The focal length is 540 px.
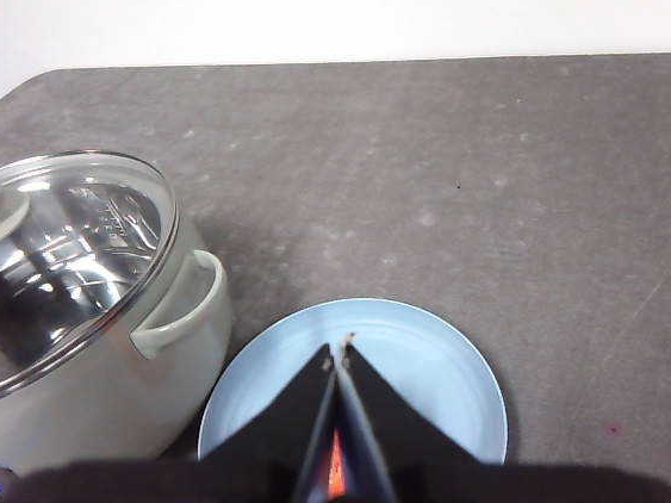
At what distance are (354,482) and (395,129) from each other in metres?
0.572

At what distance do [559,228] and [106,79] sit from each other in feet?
2.530

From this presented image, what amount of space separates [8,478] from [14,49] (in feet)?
3.026

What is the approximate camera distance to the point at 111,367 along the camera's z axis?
30.4 centimetres

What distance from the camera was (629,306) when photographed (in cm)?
40.4

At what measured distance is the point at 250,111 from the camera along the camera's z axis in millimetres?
737

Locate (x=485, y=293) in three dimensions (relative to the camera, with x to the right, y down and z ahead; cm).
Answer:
(12.2, 3.5, 43.7)

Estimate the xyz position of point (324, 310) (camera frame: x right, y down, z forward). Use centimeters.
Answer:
(-0.9, 4.7, 42.5)

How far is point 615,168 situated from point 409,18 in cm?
36.4

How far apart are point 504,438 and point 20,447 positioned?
0.275 m

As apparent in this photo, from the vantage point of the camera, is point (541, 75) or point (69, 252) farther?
point (541, 75)

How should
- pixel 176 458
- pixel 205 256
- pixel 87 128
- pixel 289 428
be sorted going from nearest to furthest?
pixel 289 428, pixel 205 256, pixel 176 458, pixel 87 128

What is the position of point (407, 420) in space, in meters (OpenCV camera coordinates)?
(0.012, 0.029, 0.091)

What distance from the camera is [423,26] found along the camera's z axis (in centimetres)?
73.9

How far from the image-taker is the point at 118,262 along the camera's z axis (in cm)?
46.3

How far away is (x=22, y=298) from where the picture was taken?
444 mm

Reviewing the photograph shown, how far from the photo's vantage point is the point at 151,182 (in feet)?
1.308

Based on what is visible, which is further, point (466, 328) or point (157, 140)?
point (157, 140)

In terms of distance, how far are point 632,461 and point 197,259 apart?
298mm

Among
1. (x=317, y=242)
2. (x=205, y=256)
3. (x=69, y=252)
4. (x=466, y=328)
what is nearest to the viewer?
(x=205, y=256)

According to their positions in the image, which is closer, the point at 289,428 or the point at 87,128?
the point at 289,428

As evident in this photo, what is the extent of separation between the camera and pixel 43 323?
450mm

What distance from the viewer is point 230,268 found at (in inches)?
20.13
